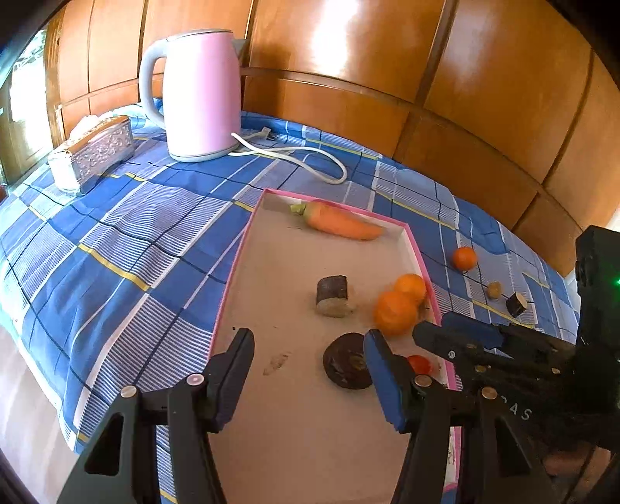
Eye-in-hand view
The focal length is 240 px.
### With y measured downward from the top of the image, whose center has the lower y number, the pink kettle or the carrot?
The pink kettle

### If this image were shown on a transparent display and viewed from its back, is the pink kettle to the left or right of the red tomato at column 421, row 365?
Right

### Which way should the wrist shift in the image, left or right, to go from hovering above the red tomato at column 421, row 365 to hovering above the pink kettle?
Left

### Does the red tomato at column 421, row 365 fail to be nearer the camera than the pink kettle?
No

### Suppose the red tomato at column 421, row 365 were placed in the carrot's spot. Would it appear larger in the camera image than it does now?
No

